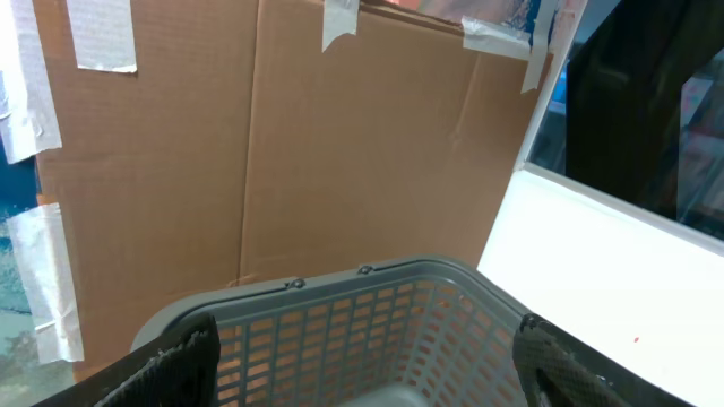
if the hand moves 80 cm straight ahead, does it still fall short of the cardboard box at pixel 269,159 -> No
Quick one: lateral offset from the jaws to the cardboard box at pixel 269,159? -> Left by 12.5 cm
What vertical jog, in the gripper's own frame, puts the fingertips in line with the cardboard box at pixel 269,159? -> Down by 8.8 cm
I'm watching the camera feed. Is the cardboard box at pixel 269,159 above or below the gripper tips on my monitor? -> Above
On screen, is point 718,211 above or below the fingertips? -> Above
